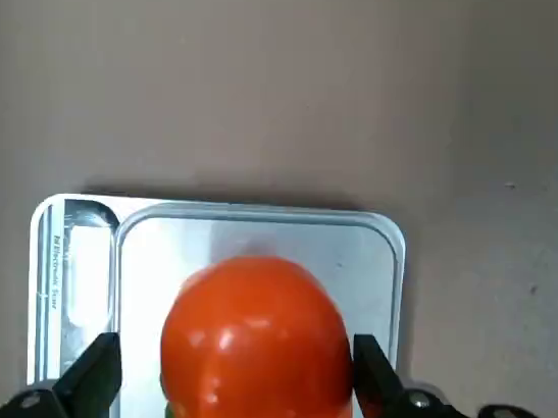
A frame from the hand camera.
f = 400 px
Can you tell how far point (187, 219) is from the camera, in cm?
19.8
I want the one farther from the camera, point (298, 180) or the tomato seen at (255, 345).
point (298, 180)
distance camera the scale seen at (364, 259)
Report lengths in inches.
8.2
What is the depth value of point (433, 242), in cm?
23.7
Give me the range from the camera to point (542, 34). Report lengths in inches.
9.0
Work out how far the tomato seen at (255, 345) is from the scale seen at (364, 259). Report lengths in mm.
100
